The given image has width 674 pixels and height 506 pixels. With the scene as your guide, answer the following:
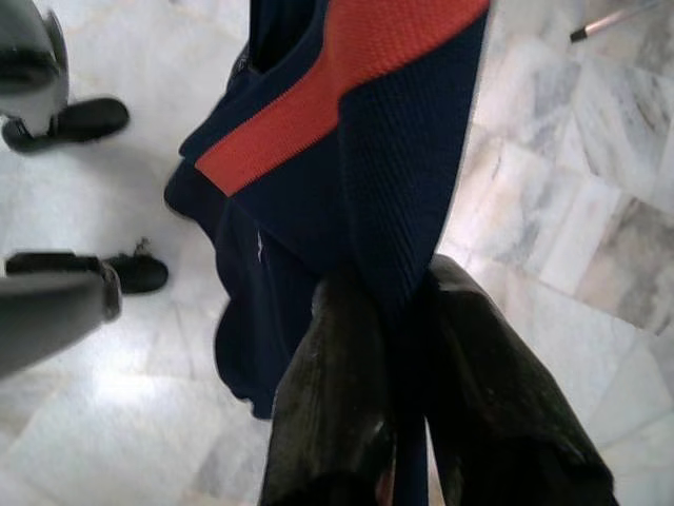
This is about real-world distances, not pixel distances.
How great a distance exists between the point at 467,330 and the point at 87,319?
402 mm

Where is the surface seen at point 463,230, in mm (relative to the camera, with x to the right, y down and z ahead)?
(263, -37, 905)

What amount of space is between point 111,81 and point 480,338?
83.5 centimetres

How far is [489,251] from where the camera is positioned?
3.003ft

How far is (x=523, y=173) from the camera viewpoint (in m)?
0.943

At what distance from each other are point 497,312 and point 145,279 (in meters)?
0.727

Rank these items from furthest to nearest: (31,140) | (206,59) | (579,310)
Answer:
(579,310) → (206,59) → (31,140)

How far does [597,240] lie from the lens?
0.986 m

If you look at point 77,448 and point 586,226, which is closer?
point 77,448

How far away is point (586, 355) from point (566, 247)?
0.252 meters

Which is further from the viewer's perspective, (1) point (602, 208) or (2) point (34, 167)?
(1) point (602, 208)

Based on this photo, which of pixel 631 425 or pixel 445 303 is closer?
pixel 445 303

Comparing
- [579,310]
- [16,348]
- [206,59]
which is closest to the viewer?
[16,348]

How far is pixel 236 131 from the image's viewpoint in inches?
4.52

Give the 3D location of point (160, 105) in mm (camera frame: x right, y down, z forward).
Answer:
(-317, -250, 744)

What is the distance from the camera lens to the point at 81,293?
36.2 cm

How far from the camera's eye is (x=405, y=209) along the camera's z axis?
0.065 m

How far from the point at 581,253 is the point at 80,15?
43.50 inches

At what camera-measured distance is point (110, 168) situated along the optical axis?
0.715m

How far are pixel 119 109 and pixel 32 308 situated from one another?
0.508 metres

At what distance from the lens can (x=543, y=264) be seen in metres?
0.946

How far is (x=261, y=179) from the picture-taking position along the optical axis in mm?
117

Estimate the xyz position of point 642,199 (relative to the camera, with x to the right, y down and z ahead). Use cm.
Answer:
(73.1, -11.6, 102.6)
